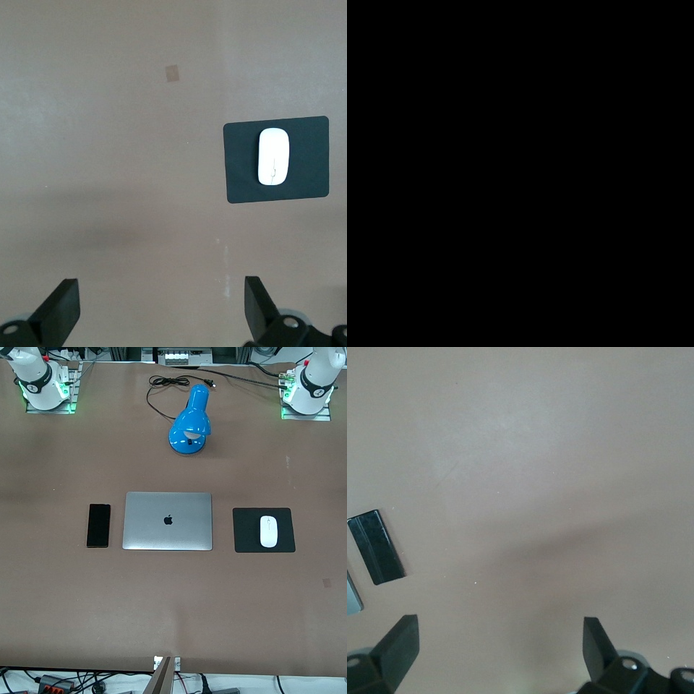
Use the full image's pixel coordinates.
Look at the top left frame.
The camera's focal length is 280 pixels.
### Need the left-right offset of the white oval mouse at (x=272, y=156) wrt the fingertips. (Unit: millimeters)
Right: 189 mm.

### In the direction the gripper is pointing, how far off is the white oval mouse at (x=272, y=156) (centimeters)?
Around 38.8 cm.

